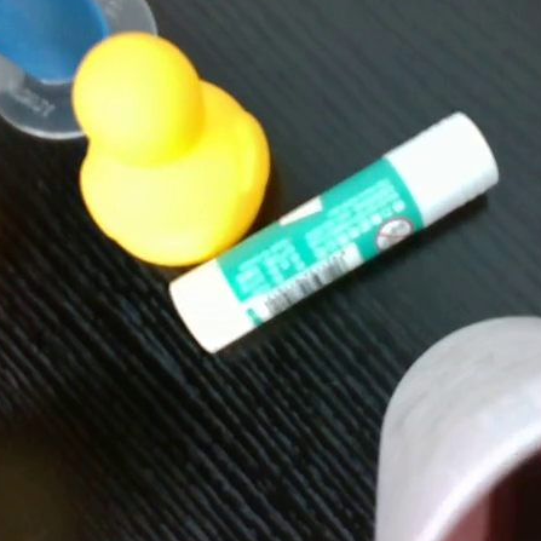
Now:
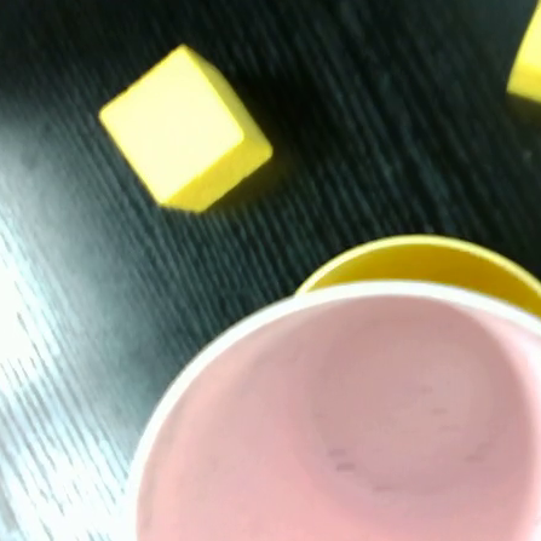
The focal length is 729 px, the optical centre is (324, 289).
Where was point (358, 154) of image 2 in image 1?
out of view
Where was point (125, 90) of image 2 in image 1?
out of view
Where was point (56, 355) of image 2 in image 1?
out of view
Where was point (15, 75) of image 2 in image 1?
out of view
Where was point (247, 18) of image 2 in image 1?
out of view
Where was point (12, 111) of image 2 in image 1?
out of view
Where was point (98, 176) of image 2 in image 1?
out of view
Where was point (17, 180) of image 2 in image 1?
out of view
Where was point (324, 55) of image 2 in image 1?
out of view
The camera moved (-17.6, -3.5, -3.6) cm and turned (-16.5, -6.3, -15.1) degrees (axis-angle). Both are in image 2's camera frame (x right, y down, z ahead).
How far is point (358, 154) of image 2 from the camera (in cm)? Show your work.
Same point in image 1: out of view, so can't triangulate
Depth ≈ 26.2 cm
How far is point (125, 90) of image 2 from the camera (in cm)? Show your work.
Same point in image 1: out of view, so can't triangulate
Depth ≈ 27.4 cm
